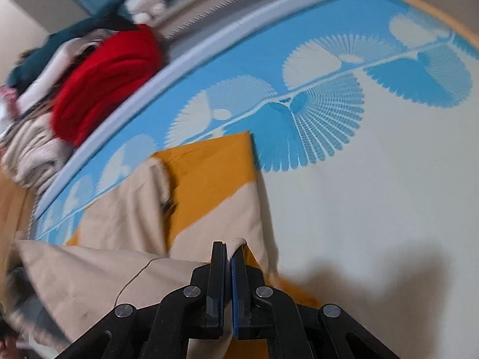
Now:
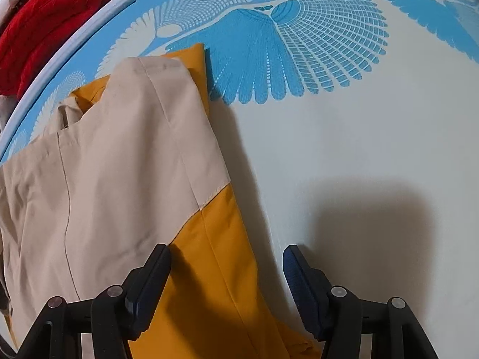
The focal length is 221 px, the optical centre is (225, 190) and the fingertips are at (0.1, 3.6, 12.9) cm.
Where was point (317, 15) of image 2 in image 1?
[318, 104]
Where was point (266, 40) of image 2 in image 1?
[287, 127]
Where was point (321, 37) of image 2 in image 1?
[320, 122]
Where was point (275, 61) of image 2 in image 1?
[292, 143]
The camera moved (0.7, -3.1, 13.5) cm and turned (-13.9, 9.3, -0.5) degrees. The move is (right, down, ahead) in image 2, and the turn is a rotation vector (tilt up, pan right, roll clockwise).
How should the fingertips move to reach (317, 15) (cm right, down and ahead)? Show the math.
In image 1: (318, 104)
Lens distortion: too large to triangulate
Depth by eye ≈ 16.1 cm
Right of the camera ≈ 9.6 cm
Down from the camera ≈ -18.4 cm
Offset = (right, down, depth) − fingertips = (9.6, -18.4, 16.1) − (0.1, 3.6, 12.9) = (9.5, -22.0, 3.2) cm
Between the fingers? no
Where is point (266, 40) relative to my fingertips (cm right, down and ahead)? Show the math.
In image 1: (287, 127)
Lens distortion: too large to triangulate
Depth by eye ≈ 17.5 cm
Right of the camera ≈ 4.0 cm
Down from the camera ≈ -14.7 cm
Offset = (right, down, depth) − fingertips = (4.0, -14.7, 17.5) − (0.1, 3.6, 12.9) = (3.9, -18.3, 4.6) cm
Between the fingers? no
